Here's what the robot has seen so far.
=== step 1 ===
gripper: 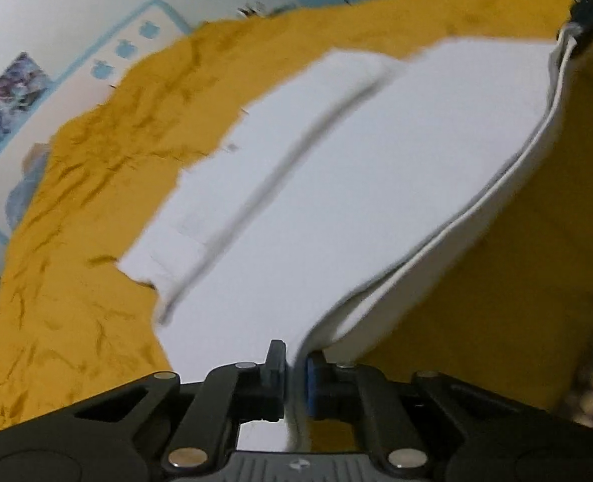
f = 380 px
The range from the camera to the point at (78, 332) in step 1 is 50cm.
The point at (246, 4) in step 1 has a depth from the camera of 199cm.
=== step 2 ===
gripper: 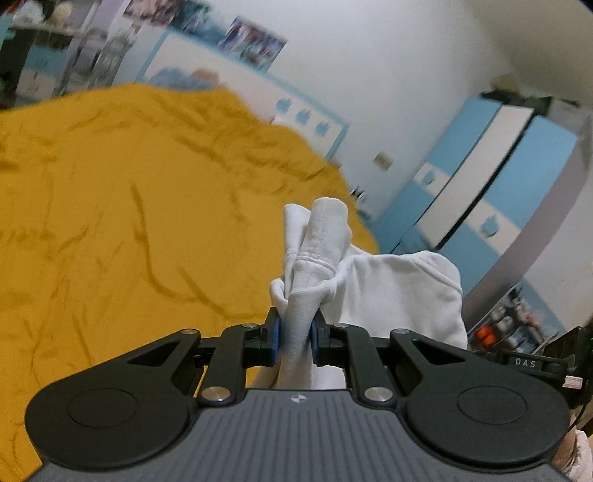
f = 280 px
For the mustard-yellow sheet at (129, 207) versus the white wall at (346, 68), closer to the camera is the mustard-yellow sheet.
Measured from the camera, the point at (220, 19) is 138cm away.
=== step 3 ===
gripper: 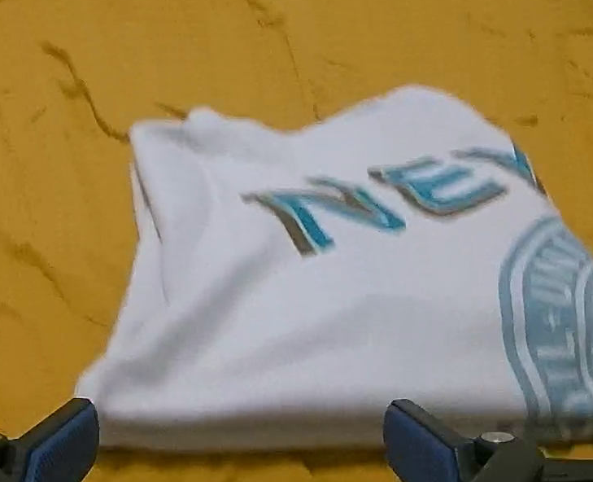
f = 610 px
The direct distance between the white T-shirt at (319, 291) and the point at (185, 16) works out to 66cm.
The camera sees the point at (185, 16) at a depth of 81cm.
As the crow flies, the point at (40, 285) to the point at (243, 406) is 14cm.
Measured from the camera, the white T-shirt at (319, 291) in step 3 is 27cm away.
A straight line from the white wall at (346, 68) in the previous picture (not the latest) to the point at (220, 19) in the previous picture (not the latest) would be 100cm long.
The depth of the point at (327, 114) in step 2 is 188cm.
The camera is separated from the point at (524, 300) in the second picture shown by 138cm.
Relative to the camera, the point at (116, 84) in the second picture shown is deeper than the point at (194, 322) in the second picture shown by 106cm.
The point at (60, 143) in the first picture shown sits 138cm from the camera.
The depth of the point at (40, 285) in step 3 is 30cm.
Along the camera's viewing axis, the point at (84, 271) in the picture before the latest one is 32cm out.
